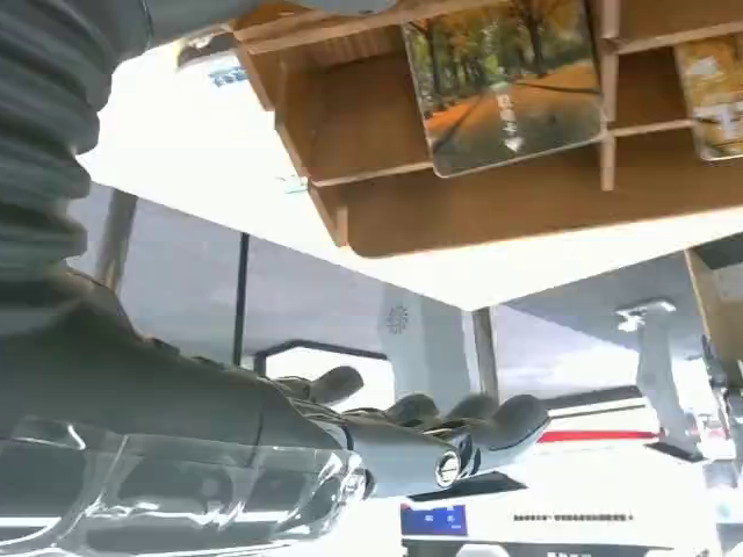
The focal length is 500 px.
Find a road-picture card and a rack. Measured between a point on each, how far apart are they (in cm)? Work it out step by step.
Road-picture card: at (504, 70), depth: about 15.3 cm
Rack: at (326, 64), depth: about 19.1 cm
Difference across the image: about 6.4 cm
Depth difference = 19.1 - 15.3 = 3.8 cm
Total distance = sqrt(difference across the image^2 + depth difference^2) = sqrt(6.4^2 + 3.8^2) = 7.4 cm
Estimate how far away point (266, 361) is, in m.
3.658
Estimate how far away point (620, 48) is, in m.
0.138
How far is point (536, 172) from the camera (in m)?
0.190
